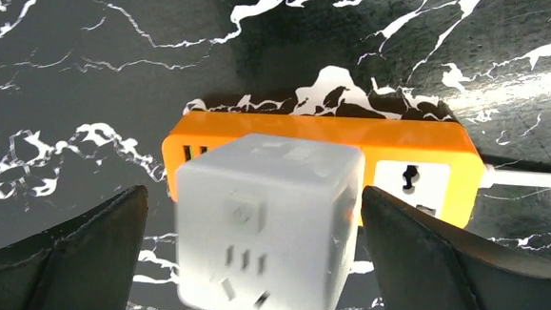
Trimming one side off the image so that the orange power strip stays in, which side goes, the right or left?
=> left
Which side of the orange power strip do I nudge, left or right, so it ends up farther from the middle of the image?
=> left
